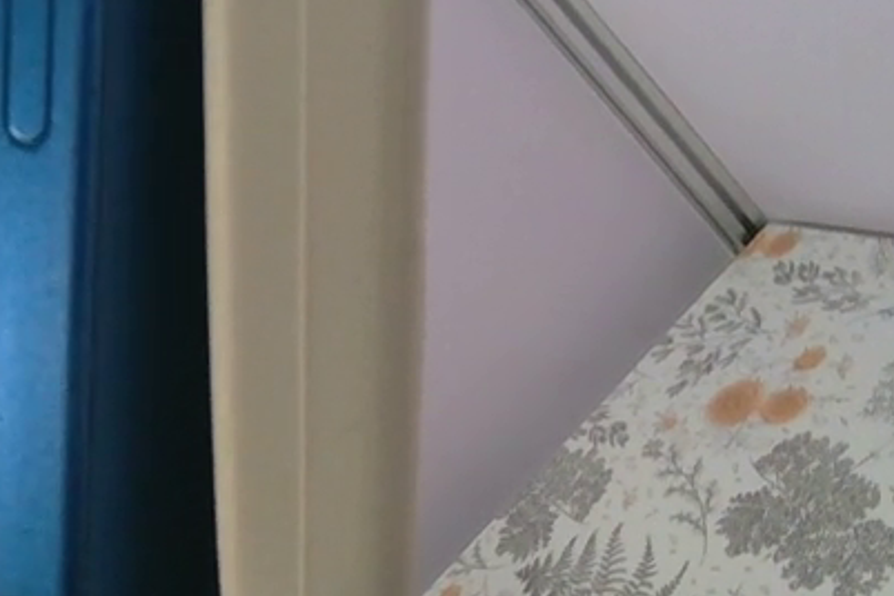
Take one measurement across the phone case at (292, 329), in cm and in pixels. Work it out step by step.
Physical size ≈ 1.1 cm
Opposite edges: (212, 329), (419, 329)
Apparent size = 419 − 212 = 207 px
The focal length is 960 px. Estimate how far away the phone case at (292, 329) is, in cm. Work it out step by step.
Depth = focal length × physical size ÷ apparent size = 960 × 1.1 ÷ 207 = 5.1 cm
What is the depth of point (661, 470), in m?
0.648
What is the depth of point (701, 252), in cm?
81.6
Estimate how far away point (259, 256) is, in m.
0.052
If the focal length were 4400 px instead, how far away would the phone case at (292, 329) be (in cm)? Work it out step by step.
Depth = focal length × physical size ÷ apparent size = 4400 × 1.1 ÷ 207 = 23.4 cm
